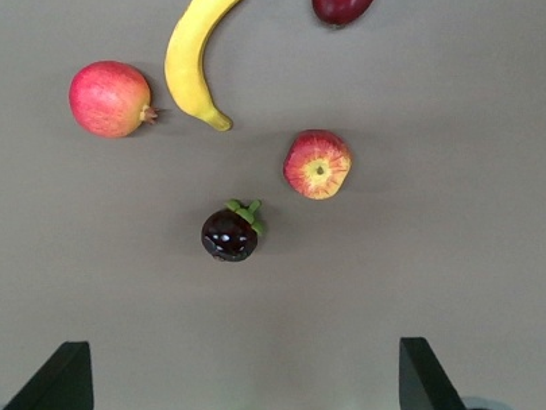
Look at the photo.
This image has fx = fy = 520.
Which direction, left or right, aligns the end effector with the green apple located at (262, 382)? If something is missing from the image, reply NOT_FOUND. NOT_FOUND
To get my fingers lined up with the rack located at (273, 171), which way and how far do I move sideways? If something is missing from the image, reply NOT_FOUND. NOT_FOUND
